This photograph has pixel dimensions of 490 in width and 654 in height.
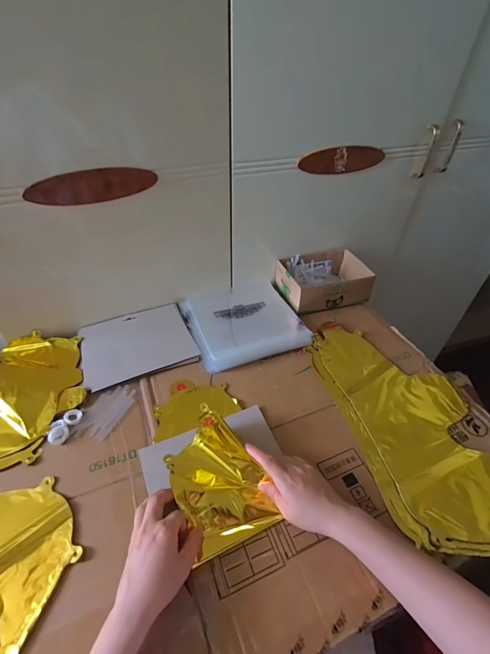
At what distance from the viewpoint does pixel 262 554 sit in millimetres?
401

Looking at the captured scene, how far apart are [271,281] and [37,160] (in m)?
0.812

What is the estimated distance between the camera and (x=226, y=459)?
0.463 m

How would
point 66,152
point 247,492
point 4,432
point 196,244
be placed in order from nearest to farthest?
point 247,492
point 4,432
point 196,244
point 66,152

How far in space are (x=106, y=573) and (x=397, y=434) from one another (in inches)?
17.26

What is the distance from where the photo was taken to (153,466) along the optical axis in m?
0.466

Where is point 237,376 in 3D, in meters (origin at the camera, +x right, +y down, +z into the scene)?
(-0.014, 0.088, 0.591)

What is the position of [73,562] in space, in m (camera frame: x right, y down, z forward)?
(-0.199, 0.274, 0.381)

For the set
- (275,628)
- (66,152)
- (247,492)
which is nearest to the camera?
(275,628)

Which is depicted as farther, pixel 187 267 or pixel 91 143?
pixel 91 143

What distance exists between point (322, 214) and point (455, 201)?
70.2cm

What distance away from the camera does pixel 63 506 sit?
0.427 m

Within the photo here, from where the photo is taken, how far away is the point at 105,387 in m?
0.563

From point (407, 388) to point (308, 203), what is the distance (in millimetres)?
417

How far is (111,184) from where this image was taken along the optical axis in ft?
1.750

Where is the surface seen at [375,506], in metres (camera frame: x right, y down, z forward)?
(0.176, 0.242, 0.444)

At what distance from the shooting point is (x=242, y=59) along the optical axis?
820mm

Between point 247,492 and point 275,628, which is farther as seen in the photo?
point 247,492

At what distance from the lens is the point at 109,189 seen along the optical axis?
537mm

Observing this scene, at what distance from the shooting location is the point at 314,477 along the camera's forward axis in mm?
420

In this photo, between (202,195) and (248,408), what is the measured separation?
1.454 ft

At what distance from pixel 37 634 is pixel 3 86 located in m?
1.140

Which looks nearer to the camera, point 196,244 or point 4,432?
point 4,432
